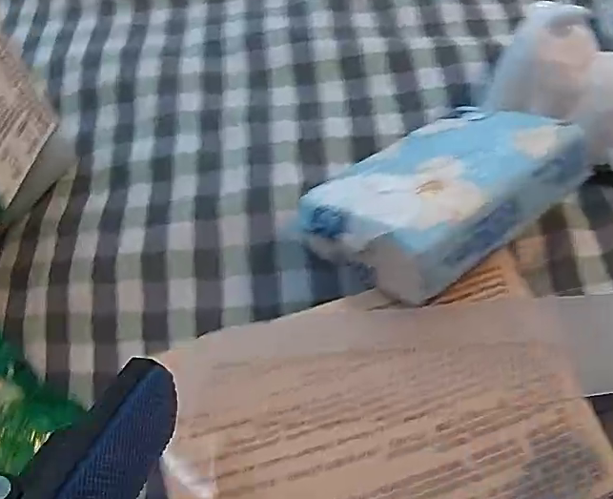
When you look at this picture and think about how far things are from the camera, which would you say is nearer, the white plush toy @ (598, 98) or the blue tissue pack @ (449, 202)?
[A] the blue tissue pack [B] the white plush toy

[A]

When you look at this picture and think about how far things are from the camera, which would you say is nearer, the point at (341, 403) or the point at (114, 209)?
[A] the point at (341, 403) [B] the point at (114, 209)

[A]

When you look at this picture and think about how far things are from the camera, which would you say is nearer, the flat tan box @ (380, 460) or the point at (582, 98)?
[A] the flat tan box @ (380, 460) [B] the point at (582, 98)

[A]

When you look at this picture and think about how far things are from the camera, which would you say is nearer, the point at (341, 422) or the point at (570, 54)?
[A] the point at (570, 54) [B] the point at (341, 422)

[B]

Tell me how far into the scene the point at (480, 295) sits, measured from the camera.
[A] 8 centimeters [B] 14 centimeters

[B]

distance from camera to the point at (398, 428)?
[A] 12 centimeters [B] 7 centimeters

[A]

